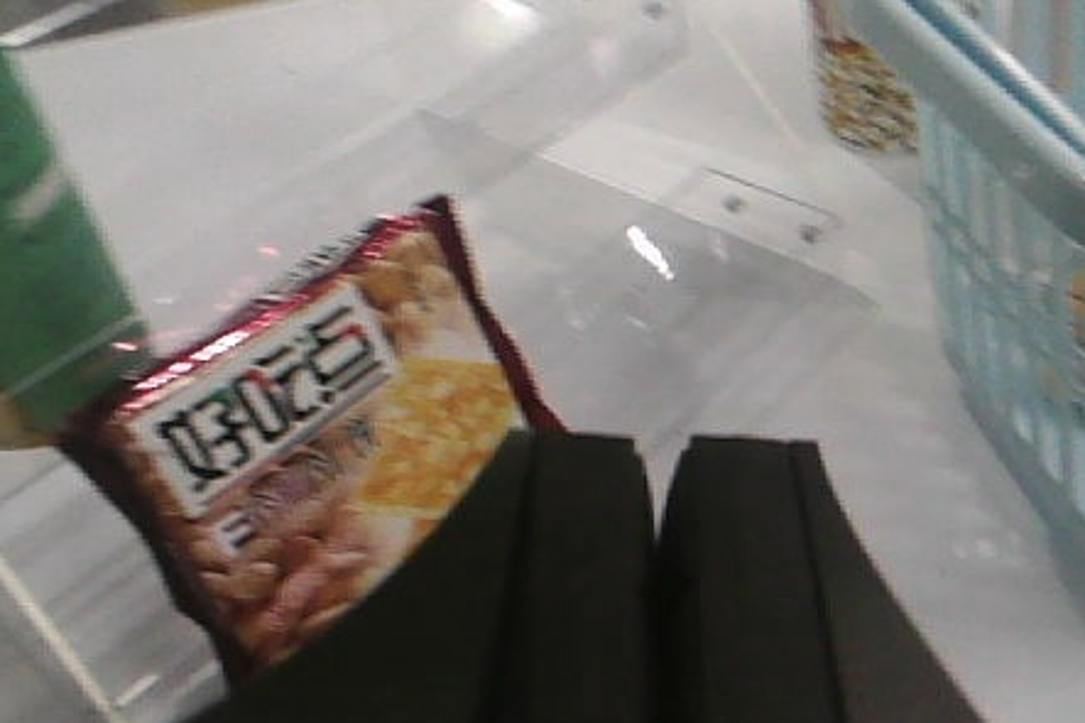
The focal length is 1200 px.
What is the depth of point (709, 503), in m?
0.101
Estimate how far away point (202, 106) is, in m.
0.767
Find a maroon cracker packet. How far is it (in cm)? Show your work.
Pixel: (282, 461)
Edges: (156, 554), (495, 322)
Apparent size = √((495 − 156)² + (554 − 322)²) = 411 px
Actual size ≈ 13.1 cm
Depth = focal length × actual size ÷ apparent size = 1200 × 13.1 ÷ 411 = 38.2 cm
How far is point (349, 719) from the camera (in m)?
0.073
